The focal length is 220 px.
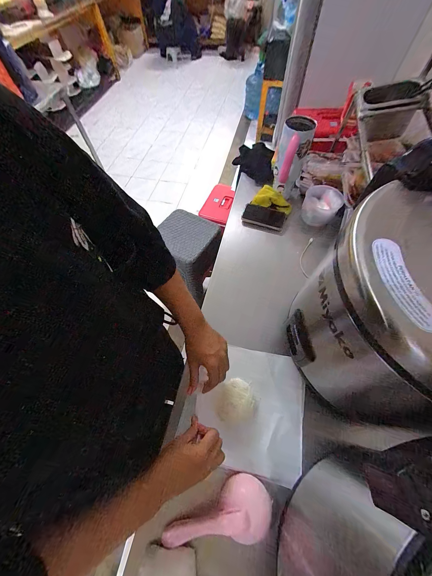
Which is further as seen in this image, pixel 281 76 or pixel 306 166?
pixel 281 76

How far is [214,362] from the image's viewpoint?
17.82 inches

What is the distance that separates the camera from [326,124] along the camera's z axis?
43.05 inches

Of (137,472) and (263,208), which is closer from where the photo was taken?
(137,472)

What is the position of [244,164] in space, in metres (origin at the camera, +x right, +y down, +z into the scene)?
(0.124, -0.541, 0.967)

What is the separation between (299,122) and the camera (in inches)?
26.17

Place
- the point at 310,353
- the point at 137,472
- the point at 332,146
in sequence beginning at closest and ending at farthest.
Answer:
the point at 137,472 < the point at 310,353 < the point at 332,146

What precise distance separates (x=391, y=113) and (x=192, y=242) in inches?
32.35

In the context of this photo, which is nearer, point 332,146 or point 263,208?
point 263,208

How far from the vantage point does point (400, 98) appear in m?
0.626

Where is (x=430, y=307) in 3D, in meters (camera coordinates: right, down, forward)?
(0.234, 0.021, 0.241)

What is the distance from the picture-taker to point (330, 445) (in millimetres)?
425

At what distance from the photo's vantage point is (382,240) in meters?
0.285

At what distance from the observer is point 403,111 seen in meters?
0.647

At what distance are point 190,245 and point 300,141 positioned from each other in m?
0.611

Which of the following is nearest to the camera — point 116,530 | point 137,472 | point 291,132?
point 116,530

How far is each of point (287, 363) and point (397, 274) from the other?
355 millimetres

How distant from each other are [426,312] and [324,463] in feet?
1.121

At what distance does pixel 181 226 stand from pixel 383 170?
87.3 cm

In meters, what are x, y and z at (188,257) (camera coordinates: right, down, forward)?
(-0.129, -0.146, 1.044)

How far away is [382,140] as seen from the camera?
2.366 ft

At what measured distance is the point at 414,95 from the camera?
619mm

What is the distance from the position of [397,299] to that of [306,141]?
0.603 metres
